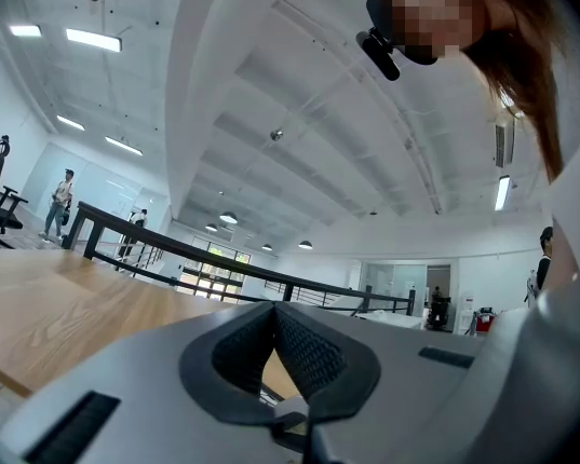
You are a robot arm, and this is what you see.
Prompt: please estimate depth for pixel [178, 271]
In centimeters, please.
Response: Around 557.4 cm

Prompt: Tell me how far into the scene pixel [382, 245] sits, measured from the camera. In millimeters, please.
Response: Around 5112 mm

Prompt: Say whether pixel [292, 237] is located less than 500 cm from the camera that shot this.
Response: No

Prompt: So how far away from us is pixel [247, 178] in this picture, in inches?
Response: Around 177.8 in

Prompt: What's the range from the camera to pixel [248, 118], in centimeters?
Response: Around 274.1 cm

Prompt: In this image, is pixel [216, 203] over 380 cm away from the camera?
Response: Yes

